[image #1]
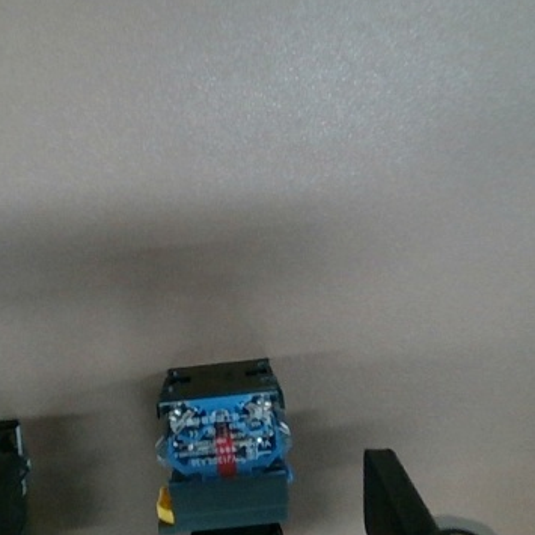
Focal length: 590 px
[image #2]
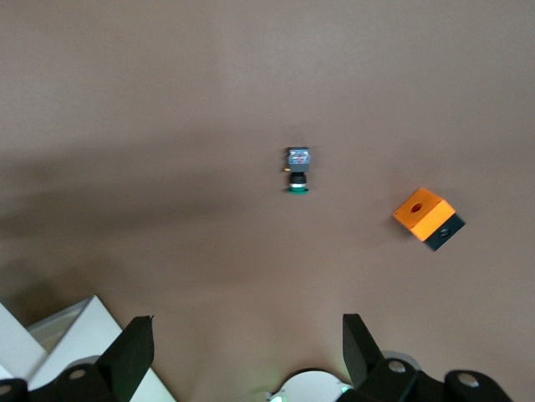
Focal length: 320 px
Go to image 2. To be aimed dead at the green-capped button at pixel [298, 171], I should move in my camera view up.
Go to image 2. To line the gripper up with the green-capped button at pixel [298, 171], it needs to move 6.3 cm to the right.
